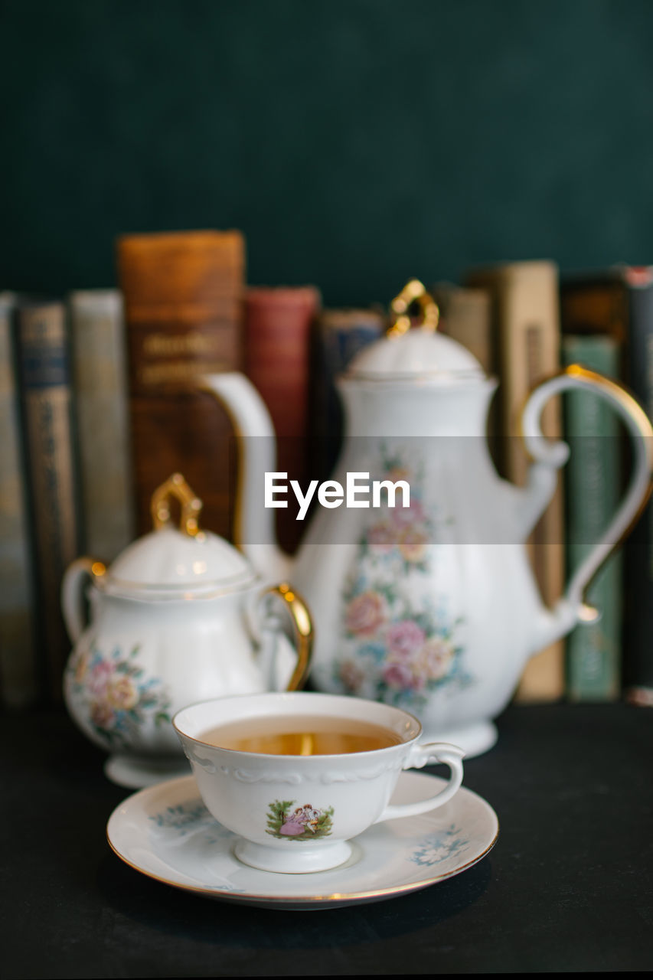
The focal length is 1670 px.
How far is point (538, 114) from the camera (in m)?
0.976
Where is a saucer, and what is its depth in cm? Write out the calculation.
Pixel: (366, 874)
Endpoints: (112, 847), (489, 847)
Apparent span = 489 - 112 = 377 px
Physical span ≈ 15.4 cm
Depth = focal length * physical span / apparent span = 1670 * 15.4 / 377 = 68.2 cm
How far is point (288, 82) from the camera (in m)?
0.965
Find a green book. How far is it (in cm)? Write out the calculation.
Pixel: (594, 520)
Endpoints: (591, 334), (597, 699)
Apparent span = sqrt((597 - 591)^2 + (699 - 334)^2) = 365 px
Physical span ≈ 19.5 cm
Depth = focal length * physical span / apparent span = 1670 * 19.5 / 365 = 89.2 cm
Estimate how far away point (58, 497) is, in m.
0.882
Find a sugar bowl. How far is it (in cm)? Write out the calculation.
Pixel: (171, 638)
Endpoints: (97, 744), (233, 547)
Apparent span = sqrt((233 - 97)^2 + (744 - 547)^2) = 239 px
Physical span ≈ 11.2 cm
Depth = focal length * physical span / apparent span = 1670 * 11.2 / 239 = 78.3 cm
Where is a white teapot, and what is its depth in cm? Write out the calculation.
Pixel: (435, 552)
Endpoints: (403, 293), (458, 744)
Apparent span = sqrt((458 - 403)^2 + (744 - 293)^2) = 454 px
Physical span ≈ 22.1 cm
Depth = focal length * physical span / apparent span = 1670 * 22.1 / 454 = 81.3 cm
